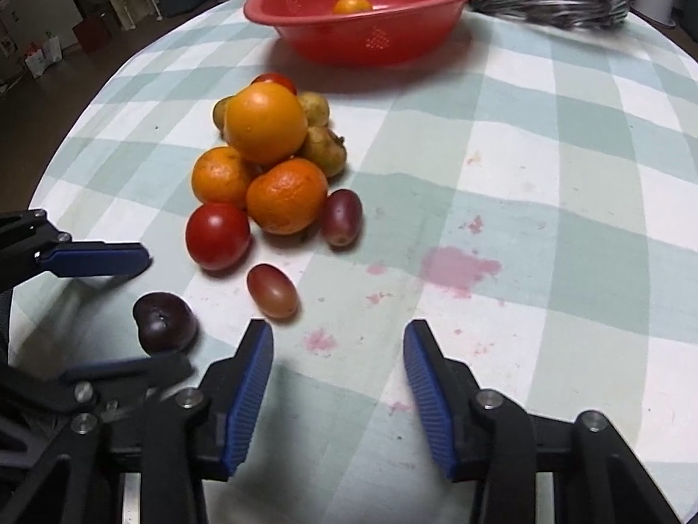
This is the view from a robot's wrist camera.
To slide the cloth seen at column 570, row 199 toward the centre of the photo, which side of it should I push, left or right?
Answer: right
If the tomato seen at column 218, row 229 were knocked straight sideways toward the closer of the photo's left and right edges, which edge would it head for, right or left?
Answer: left
